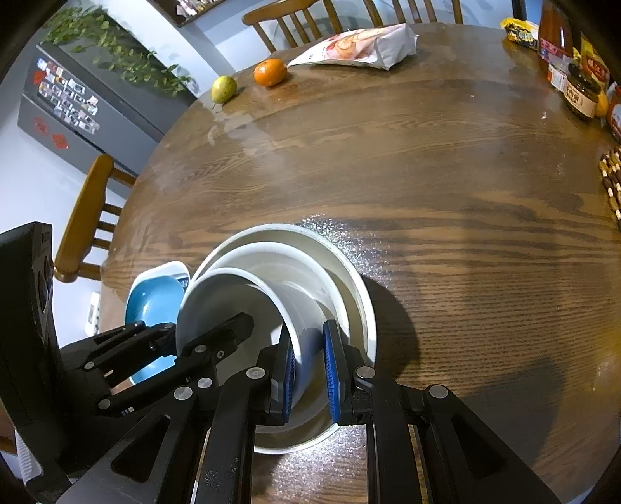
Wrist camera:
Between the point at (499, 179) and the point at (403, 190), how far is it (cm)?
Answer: It's about 9.3 cm.
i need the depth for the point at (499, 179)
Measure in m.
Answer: I'd say 0.148 m.
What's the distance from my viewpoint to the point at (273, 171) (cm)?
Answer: Close to 25.5 cm.
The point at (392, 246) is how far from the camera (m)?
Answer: That's 0.173 m.
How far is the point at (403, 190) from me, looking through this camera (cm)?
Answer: About 18.4 cm.
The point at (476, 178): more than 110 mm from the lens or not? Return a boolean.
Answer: true
